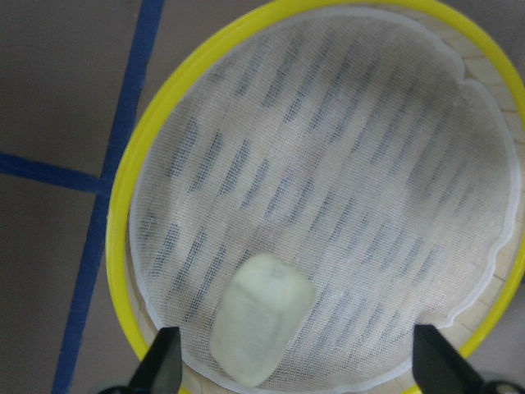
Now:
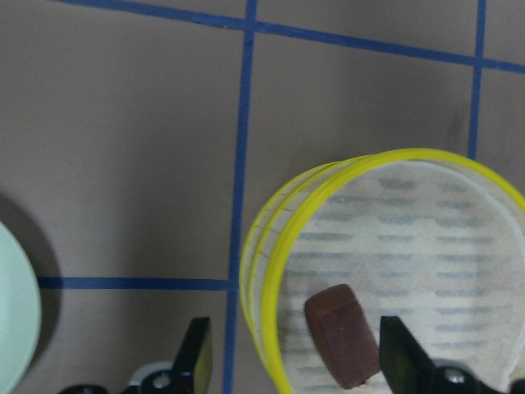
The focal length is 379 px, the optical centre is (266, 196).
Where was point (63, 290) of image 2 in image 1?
out of view
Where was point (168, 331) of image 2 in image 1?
out of view
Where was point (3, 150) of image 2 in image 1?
out of view
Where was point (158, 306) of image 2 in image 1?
out of view
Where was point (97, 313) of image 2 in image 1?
out of view
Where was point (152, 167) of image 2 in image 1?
out of view
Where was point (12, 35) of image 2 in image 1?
out of view
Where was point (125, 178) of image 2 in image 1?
out of view
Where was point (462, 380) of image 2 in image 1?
on the gripper
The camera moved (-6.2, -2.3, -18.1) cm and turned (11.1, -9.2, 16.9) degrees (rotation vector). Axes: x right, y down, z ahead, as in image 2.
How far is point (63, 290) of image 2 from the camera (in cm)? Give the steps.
Same point in image 1: out of view, so can't triangulate
Estimated depth: about 35.3 cm
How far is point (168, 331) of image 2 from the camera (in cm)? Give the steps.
Same point in image 1: out of view, so can't triangulate
Estimated depth: about 37.2 cm
